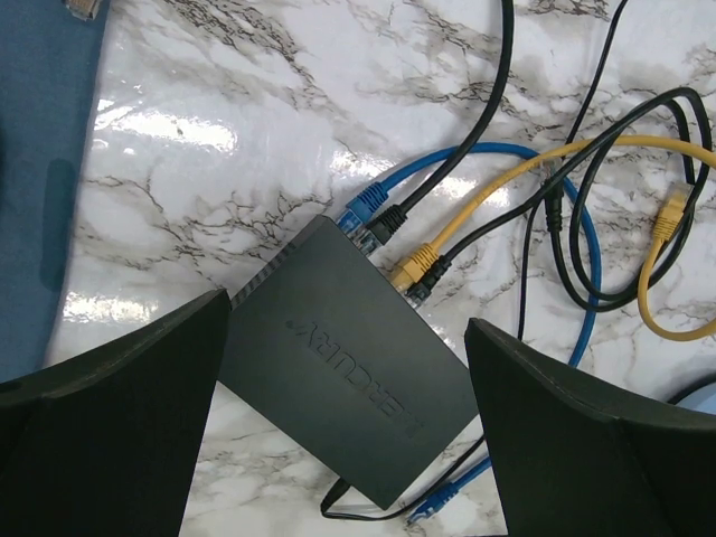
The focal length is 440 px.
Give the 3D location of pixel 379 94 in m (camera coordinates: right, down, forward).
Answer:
(0.011, -0.100, 0.244)

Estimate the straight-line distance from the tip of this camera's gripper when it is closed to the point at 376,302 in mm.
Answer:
93

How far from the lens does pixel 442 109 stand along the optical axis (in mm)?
256

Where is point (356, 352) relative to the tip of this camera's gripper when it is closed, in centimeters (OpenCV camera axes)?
(0.4, 2.5, 9.4)

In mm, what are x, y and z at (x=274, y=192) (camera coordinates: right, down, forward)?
(-47, -44, 237)

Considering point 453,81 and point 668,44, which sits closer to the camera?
point 453,81

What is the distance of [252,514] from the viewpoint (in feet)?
0.888

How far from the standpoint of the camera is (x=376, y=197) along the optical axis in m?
0.238

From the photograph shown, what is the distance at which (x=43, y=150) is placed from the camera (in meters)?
0.195

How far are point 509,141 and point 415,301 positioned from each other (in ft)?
0.384

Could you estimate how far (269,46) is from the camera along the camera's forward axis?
0.222 m

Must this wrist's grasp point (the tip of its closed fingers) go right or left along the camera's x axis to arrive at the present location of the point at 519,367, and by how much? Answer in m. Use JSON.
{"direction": "right", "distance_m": 0.043}

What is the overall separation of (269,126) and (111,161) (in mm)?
79

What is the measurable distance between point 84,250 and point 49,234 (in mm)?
16

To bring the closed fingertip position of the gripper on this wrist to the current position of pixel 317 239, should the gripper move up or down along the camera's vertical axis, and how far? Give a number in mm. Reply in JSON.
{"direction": "up", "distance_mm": 36}

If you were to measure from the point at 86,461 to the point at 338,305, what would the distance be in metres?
0.164

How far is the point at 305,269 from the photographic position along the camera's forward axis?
0.739 feet

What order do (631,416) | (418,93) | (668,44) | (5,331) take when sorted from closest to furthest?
(631,416) → (5,331) → (418,93) → (668,44)

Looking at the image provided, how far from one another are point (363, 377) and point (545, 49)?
0.750 feet

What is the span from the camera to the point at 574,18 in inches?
10.65

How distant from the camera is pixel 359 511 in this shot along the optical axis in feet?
0.967

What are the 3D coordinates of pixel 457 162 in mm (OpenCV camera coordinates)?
(54, -63, 248)

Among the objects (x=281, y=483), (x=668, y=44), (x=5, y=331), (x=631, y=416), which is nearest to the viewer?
(x=631, y=416)

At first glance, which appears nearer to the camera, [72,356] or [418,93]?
[72,356]

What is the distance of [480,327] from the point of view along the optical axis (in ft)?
0.444

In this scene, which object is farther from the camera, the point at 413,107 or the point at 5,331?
the point at 413,107

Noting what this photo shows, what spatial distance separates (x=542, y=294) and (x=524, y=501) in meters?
0.227
